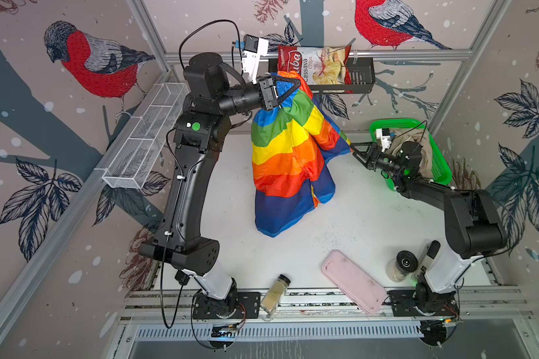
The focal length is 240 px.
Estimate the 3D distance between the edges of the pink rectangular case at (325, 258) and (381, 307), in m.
0.211
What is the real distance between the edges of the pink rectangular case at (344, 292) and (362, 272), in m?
0.086
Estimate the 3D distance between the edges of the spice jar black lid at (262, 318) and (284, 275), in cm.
13.4
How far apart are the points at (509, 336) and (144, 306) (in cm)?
111.0
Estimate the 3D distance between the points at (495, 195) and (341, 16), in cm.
85.4
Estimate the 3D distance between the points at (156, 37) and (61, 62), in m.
0.382
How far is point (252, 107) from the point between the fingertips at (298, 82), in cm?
12.3
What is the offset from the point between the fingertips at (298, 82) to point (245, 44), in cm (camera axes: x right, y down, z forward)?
-10.4, -5.4, -7.2
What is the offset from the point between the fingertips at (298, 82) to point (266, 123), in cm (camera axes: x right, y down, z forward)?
-8.3, 8.6, 6.9
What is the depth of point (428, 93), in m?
1.116
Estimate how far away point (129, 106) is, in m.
0.807
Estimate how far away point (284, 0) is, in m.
0.848
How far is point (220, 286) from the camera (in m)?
0.604
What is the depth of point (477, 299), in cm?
76.5
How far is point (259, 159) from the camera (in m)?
0.717
